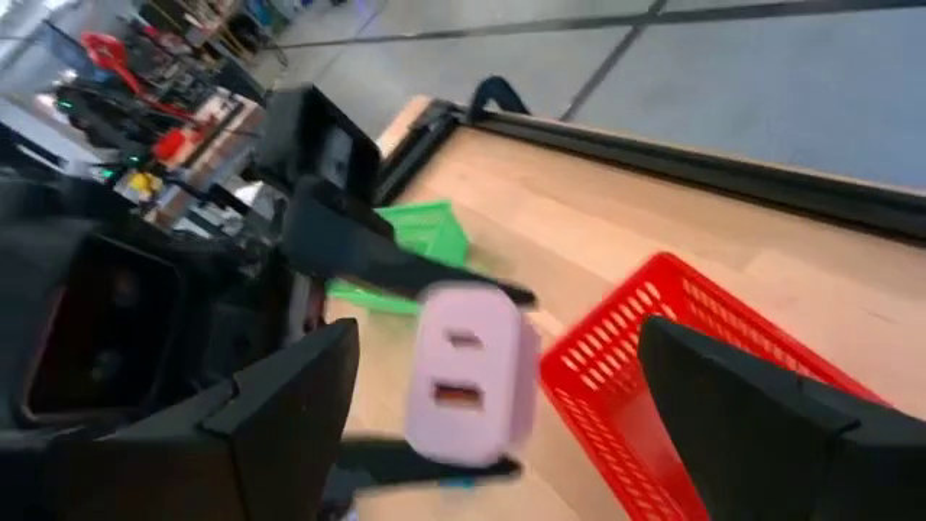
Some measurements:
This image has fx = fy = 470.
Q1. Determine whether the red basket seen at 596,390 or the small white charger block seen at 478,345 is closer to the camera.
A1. Pretty sure it's the small white charger block.

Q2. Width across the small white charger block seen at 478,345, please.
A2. Around 3.3 centimetres across.

